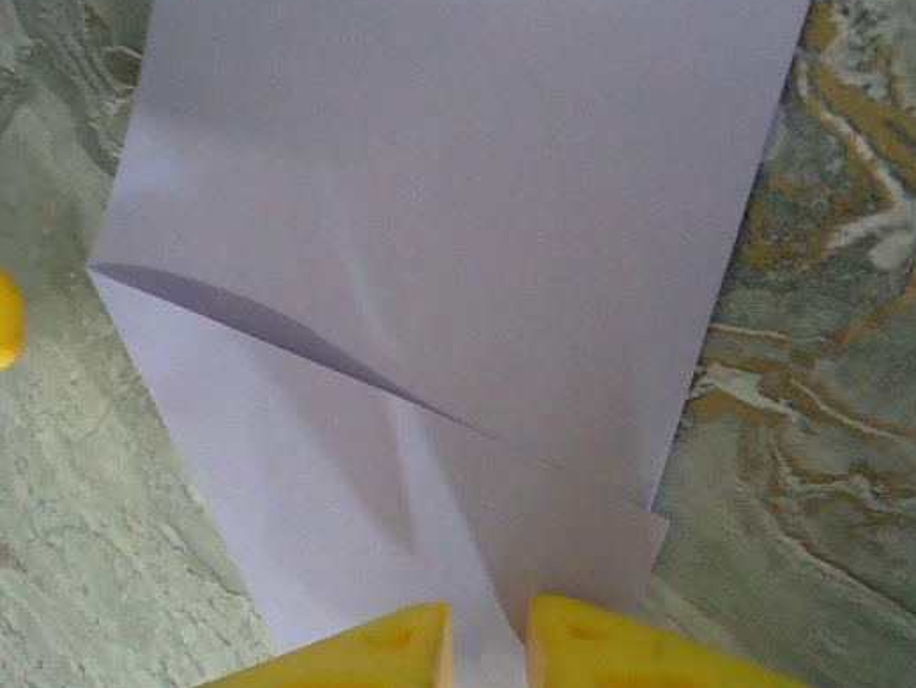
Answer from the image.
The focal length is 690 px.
(1) Can you tell how far the paper at (419, 230) is from the camera in cm?
Solution: About 9.8 cm.
(2) If the end effector should aim straight at the paper at (419, 230), what in-plane move is needed in cm?
Solution: Left by 1.0 cm, then up by 4.8 cm.
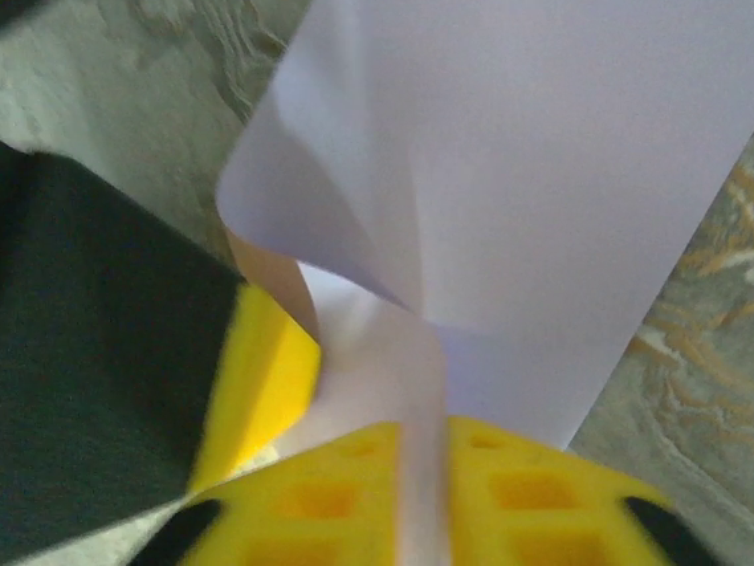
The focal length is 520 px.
(3) Can you tell how far the paper at (502, 122) is from the camera in cm?
Solution: About 11.0 cm.
(4) If the end effector should aim straight at the paper at (502, 122), what in-plane move is needed in cm?
Solution: Right by 1.7 cm, then up by 4.9 cm.
